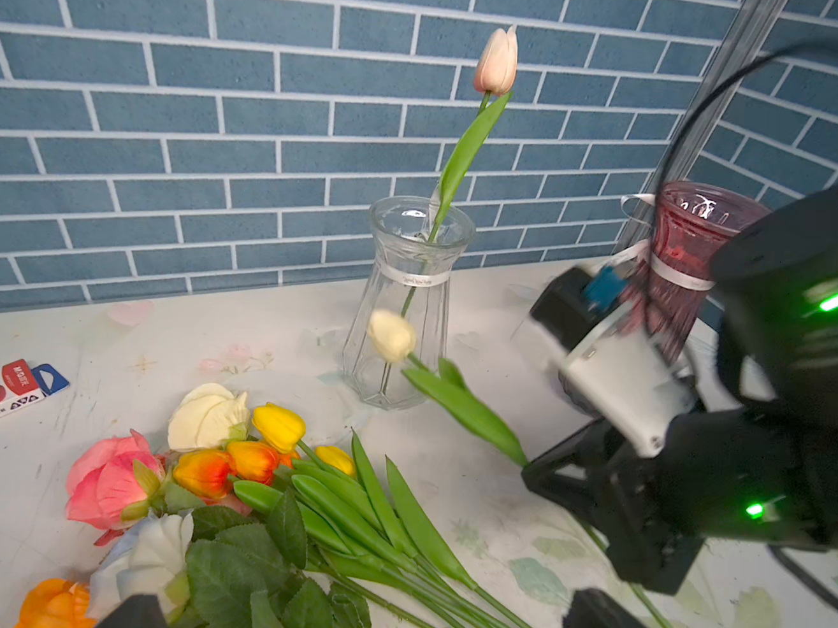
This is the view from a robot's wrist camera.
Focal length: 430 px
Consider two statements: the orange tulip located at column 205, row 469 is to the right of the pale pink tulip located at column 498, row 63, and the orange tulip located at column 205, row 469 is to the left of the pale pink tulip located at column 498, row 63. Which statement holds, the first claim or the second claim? the second claim
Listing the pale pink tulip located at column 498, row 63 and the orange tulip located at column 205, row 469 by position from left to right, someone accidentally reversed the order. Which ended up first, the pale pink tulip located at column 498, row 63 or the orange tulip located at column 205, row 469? the pale pink tulip
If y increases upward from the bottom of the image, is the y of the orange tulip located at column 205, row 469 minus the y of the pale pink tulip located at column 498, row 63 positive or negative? negative
